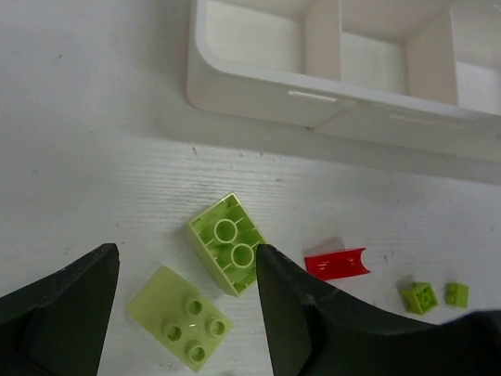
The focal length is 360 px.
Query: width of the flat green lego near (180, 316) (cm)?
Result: 3 centimeters.
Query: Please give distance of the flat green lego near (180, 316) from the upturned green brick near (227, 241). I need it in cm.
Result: 4 centimeters.
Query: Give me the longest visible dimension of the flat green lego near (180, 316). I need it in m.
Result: 0.05 meters.
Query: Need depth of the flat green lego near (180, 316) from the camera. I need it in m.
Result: 0.18 meters.
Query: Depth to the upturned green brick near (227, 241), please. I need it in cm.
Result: 19 centimeters.
